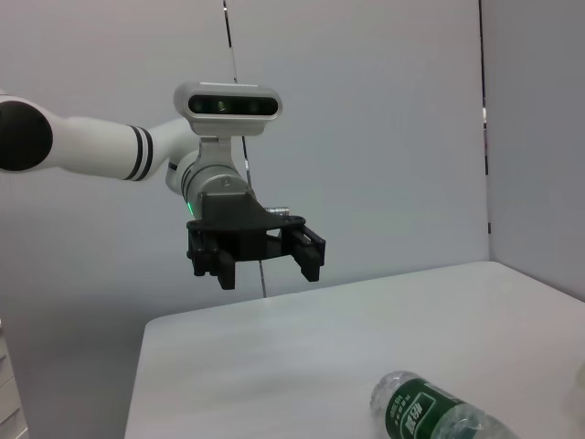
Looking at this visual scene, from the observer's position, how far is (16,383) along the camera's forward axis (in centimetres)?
85.7

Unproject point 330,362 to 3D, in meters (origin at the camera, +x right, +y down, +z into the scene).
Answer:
(0.038, 0.170, 0.665)

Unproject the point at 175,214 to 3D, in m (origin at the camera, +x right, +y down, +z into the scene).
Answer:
(-0.191, -0.010, 0.856)

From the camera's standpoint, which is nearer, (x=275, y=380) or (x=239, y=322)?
(x=275, y=380)

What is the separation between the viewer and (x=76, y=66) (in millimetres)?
778

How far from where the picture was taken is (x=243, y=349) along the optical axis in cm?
72.5

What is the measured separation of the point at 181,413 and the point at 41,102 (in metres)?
0.477

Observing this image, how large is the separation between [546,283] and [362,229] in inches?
11.46

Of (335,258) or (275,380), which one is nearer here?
(275,380)

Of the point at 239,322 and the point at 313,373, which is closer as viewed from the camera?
the point at 313,373

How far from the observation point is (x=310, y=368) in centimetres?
65.7

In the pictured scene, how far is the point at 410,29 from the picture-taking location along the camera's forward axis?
865mm

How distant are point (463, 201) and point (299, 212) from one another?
0.945ft

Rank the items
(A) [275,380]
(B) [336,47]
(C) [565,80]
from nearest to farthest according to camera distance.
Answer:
(A) [275,380] → (C) [565,80] → (B) [336,47]

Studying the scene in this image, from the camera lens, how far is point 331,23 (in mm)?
836

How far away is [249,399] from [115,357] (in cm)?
36.5

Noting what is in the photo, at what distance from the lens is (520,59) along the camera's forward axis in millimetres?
816

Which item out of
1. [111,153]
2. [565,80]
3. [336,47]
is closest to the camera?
[111,153]

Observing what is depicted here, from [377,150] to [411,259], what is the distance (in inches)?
7.92

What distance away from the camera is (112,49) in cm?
78.2

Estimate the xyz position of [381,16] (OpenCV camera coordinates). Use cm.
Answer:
(12.6, -31.2, 85.0)

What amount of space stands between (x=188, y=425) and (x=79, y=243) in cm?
38.5

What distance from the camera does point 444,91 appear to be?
0.900 metres
